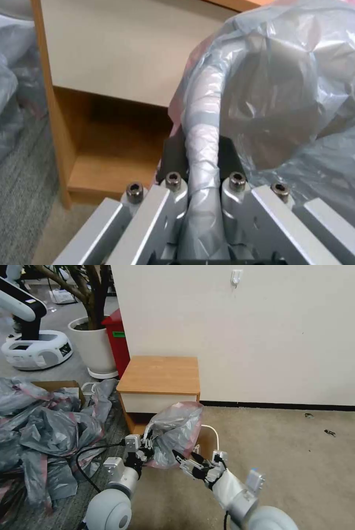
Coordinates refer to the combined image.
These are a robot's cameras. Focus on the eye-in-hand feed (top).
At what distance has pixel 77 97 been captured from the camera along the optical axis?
446mm

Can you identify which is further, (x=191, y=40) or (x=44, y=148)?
(x=44, y=148)

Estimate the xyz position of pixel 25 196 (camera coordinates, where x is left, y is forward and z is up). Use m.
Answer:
(0.374, 0.469, -0.120)

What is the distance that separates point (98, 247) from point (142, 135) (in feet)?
1.740

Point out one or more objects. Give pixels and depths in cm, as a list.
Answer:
- garbage bag (202, 146): 10.4 cm

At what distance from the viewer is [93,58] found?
294 mm

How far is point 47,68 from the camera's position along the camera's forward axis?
30.1 centimetres

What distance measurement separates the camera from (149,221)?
0.073m

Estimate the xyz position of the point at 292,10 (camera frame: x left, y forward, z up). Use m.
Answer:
(-0.078, 0.130, 0.062)

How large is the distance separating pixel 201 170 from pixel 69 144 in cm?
41.5

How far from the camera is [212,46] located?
5.04 inches

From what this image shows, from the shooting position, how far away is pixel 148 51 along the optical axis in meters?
0.295

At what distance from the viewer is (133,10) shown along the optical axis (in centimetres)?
26.4

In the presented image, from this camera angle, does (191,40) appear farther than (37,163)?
No

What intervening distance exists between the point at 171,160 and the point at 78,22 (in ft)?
0.792

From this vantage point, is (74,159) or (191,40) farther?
(74,159)

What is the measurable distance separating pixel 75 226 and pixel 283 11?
0.510 metres

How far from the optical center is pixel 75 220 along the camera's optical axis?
1.526 feet
